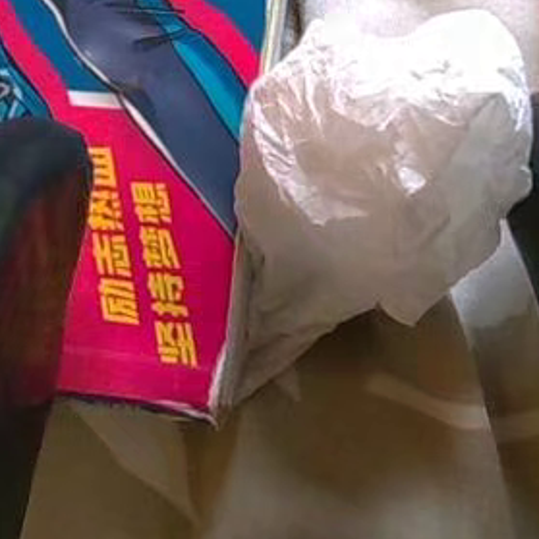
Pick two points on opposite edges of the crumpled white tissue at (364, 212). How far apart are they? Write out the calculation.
Actual size: about 3.4 cm
Edge pixels: (236, 199), (500, 227)
Size in the image = sqrt((500 - 236)^2 + (227 - 199)^2) = 265 px
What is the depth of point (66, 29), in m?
0.129
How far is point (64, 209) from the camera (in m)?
0.088
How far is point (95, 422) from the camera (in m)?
0.125
